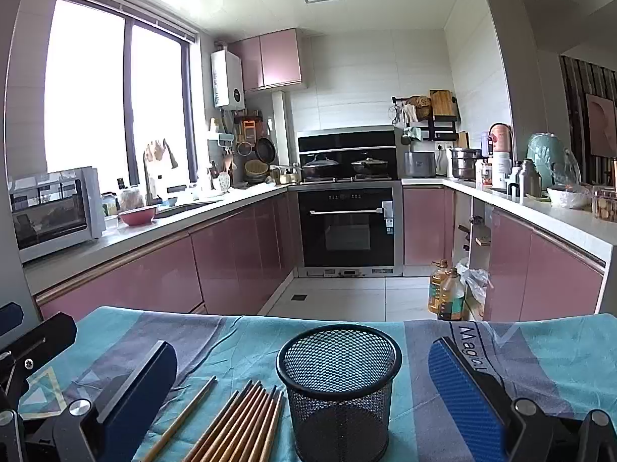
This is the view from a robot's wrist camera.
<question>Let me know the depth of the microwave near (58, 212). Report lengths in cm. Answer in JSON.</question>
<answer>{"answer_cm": 74.2}</answer>
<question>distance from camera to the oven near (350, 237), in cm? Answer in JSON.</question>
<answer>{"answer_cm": 248.4}</answer>
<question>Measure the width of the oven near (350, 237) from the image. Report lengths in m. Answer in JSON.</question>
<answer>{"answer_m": 0.811}</answer>
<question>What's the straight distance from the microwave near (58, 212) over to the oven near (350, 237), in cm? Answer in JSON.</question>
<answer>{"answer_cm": 208.7}</answer>
